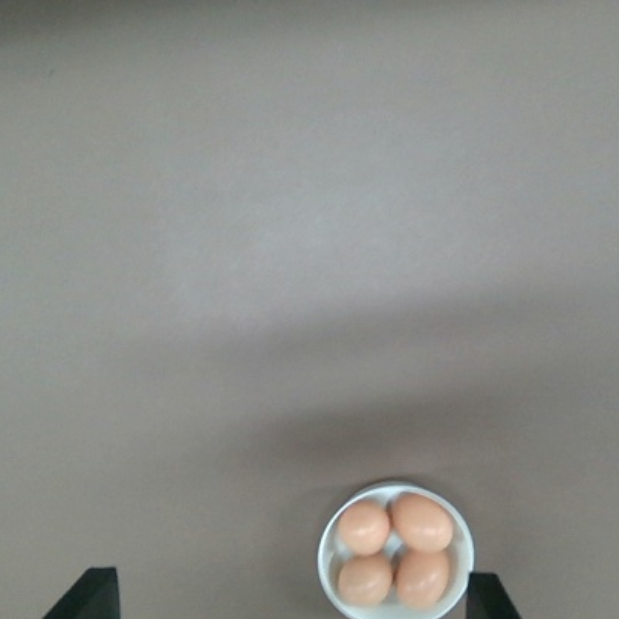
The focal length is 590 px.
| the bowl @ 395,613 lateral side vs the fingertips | right |
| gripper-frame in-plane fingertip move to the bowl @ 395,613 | 2.4 inches right, 6.8 inches down |
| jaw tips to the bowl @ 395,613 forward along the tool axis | 11.5 inches |
